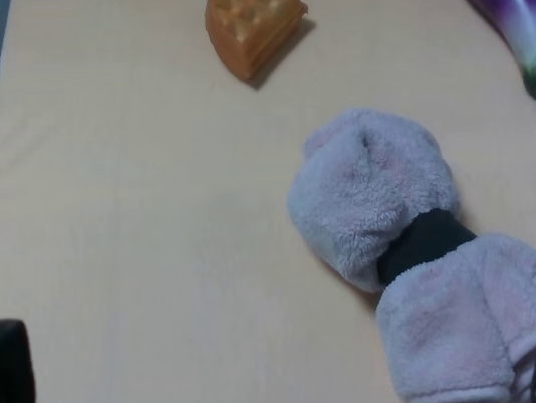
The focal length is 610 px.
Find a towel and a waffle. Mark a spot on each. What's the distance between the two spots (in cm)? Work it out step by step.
Towel: pixel (373, 172), depth ≈ 31.7 cm
Waffle: pixel (253, 15), depth ≈ 47.5 cm
Difference in the image plane ≈ 14.7 cm
Depth difference = 47.5 − 31.7 = 15.8 cm
Distance = √(difference in the image plane² + depth difference²) = √(14.7² + 15.8²) = 21.6 cm
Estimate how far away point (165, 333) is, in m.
0.376
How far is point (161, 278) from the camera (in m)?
0.397
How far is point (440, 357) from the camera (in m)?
0.284
